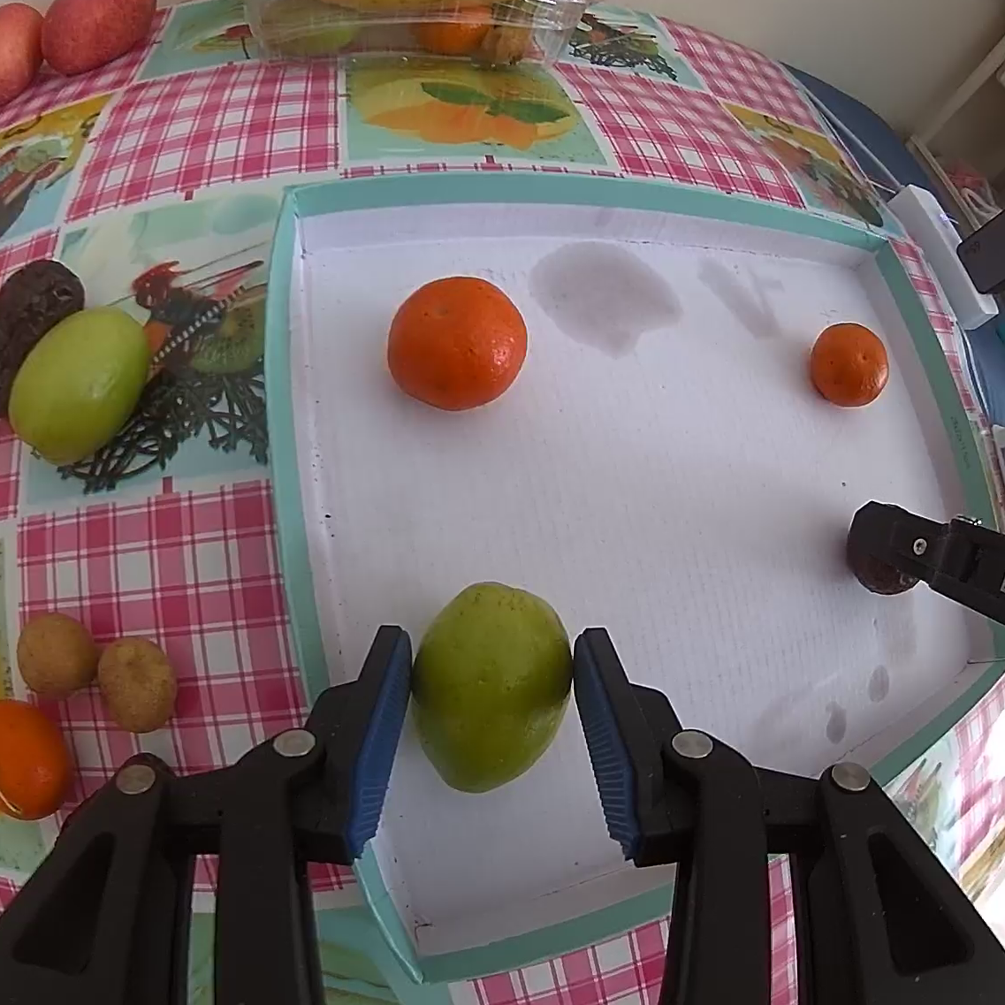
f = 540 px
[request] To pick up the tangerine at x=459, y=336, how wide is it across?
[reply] about 3.7cm
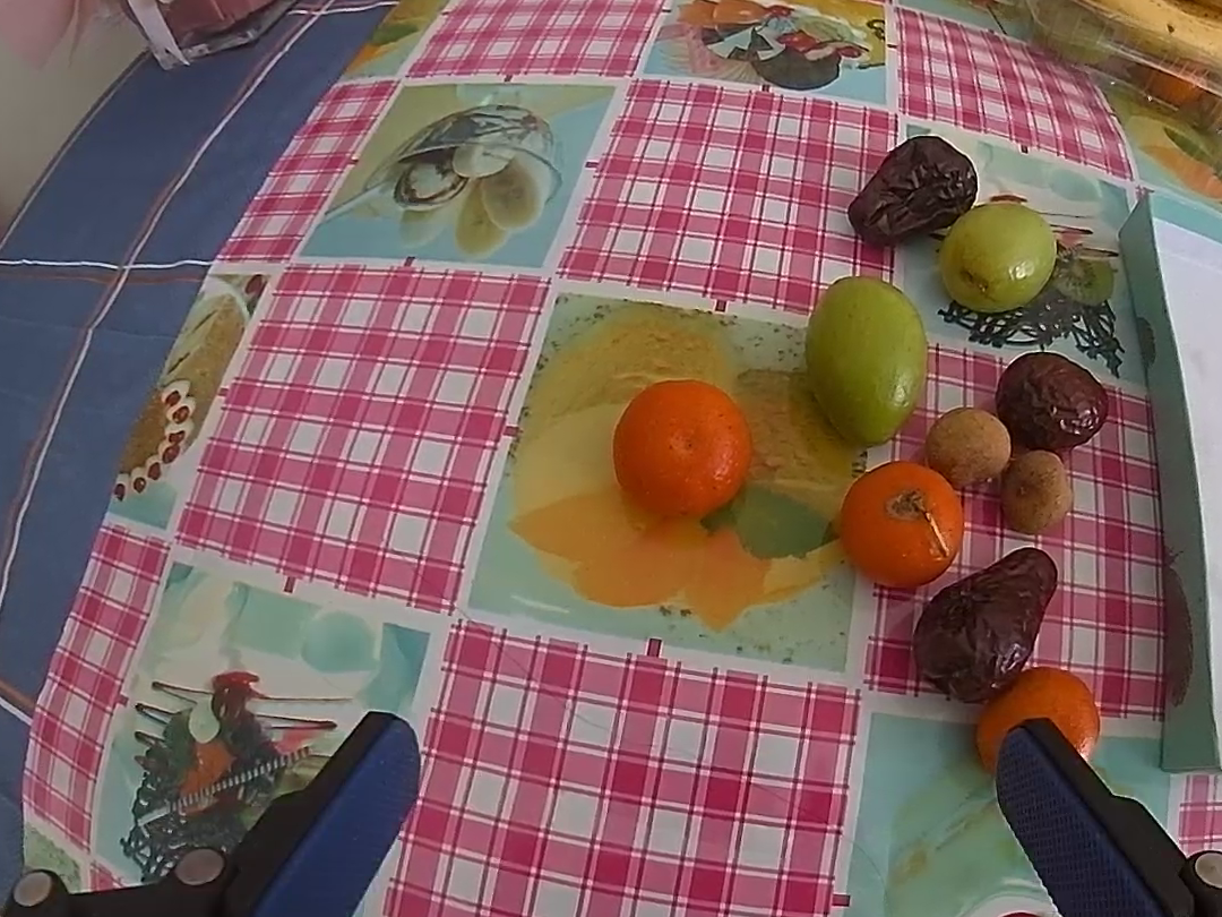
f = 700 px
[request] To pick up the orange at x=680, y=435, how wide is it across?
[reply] about 3.8cm
